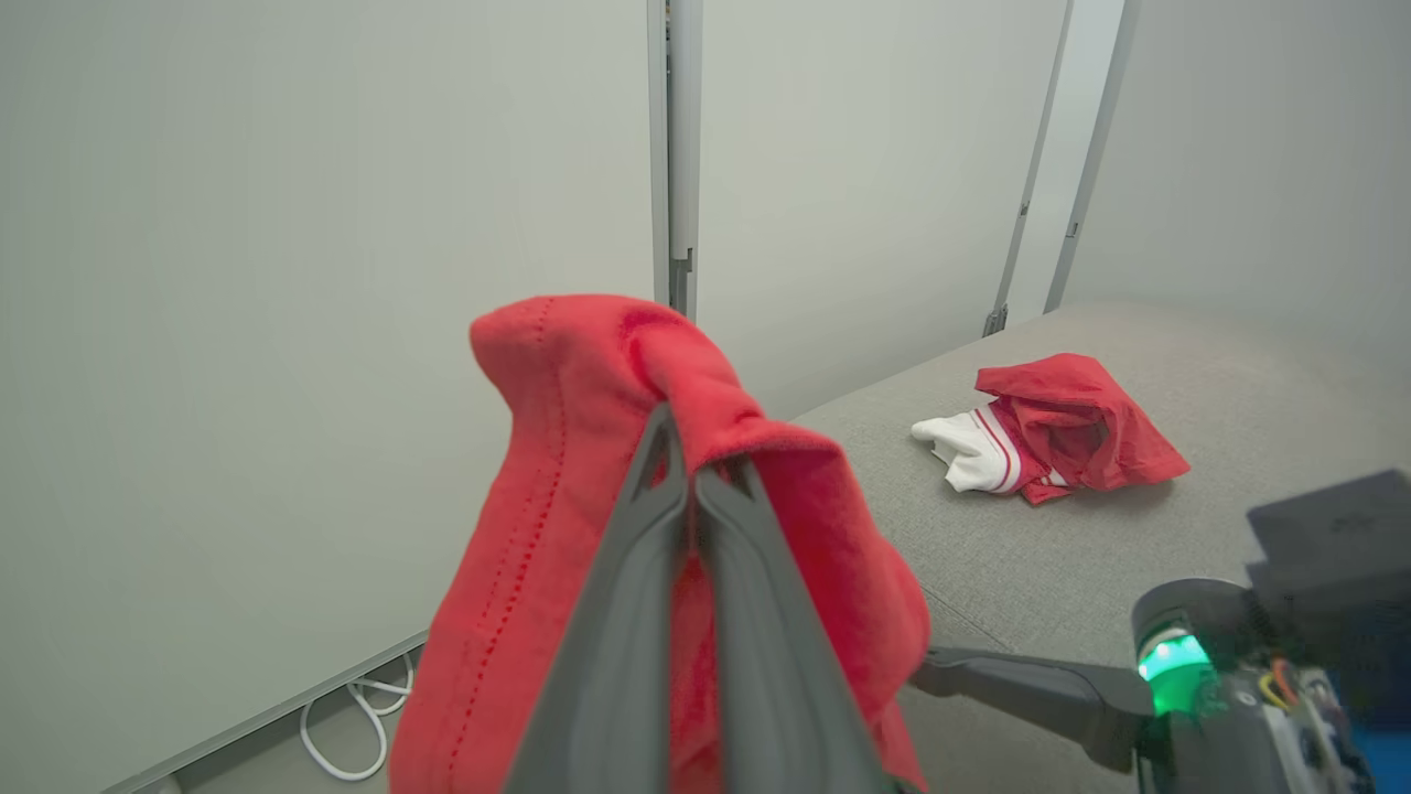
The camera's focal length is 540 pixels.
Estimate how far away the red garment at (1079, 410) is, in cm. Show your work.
Real span ≈ 12.2 cm
Endpoints: (1068, 353), (1094, 488)
Span in pixels = √((1094 − 1068)² + (488 − 353)²) = 137 px
Distance = focal length × real span / span in pixels = 540 × 12.2 / 137 = 48.1 cm
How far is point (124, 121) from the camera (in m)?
0.369
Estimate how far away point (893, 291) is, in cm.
109.7
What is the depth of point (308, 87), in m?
0.434
